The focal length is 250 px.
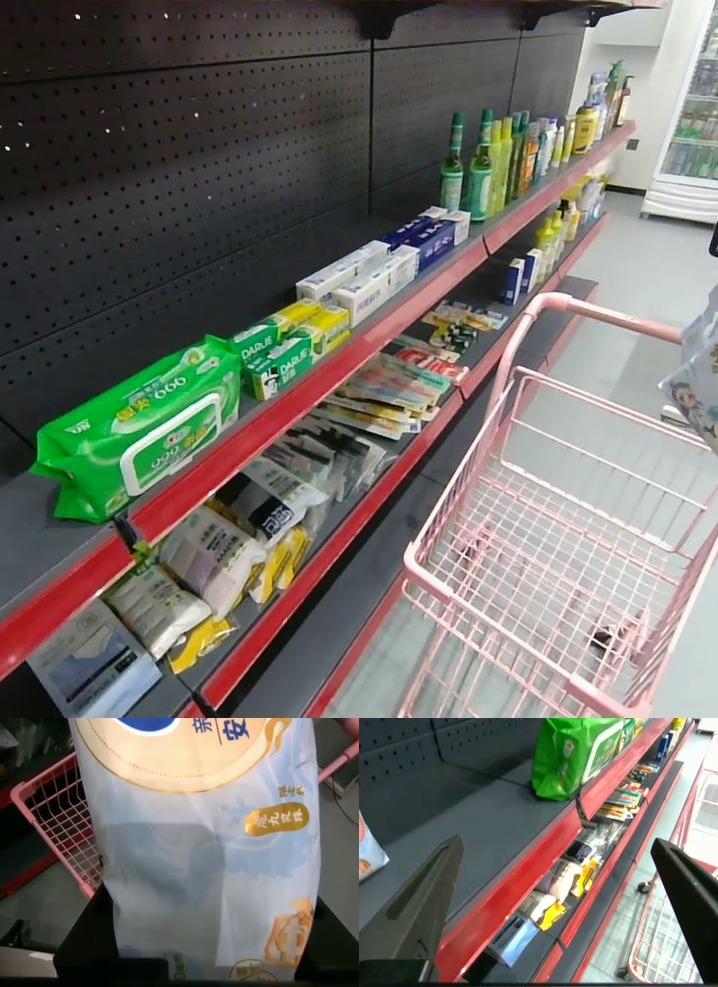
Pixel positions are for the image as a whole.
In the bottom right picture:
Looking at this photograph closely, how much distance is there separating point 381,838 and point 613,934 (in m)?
1.099

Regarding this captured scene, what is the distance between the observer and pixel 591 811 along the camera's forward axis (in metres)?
0.399

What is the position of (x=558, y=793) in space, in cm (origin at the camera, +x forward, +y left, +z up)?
(35.7, -2.9, 8.6)

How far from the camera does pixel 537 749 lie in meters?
0.333

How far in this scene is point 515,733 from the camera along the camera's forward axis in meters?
0.631

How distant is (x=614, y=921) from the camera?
3.965 ft

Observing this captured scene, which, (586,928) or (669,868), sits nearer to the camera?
(669,868)

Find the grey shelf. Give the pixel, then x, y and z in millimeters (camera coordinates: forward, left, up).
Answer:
(474,822), at (332, 88, 39)

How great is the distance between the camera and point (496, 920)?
257 mm

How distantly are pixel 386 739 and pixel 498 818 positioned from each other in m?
0.246

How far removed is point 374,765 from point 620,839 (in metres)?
0.781

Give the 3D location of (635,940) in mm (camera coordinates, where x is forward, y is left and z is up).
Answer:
(1018, -409, -376)

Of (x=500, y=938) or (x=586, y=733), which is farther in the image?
(x=500, y=938)

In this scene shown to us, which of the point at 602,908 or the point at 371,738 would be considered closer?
the point at 371,738

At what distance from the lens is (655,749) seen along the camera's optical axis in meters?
1.414

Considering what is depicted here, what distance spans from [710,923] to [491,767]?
44.8 cm

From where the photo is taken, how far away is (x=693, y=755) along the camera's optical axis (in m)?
2.700

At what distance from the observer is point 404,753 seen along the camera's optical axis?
43.2 cm
